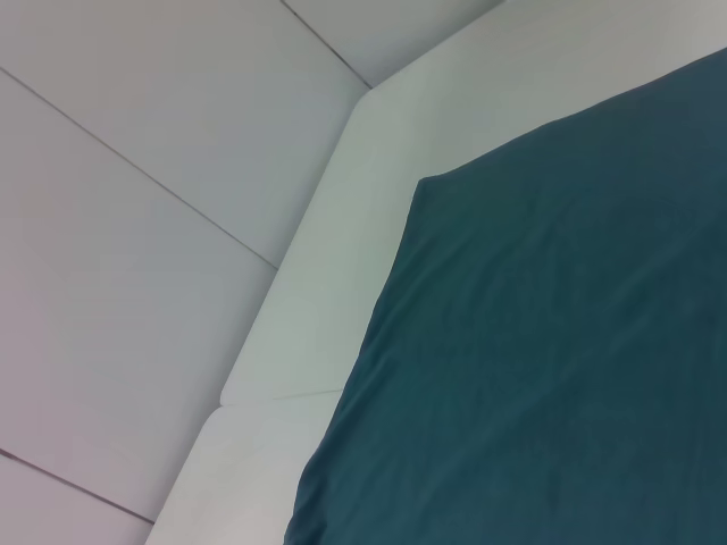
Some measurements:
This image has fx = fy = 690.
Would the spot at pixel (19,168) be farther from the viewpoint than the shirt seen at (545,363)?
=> Yes
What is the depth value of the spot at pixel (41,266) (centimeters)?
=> Approx. 81.1 centimeters
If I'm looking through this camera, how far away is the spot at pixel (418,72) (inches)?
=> Approx. 40.5 inches
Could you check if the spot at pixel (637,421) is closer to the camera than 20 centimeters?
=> No
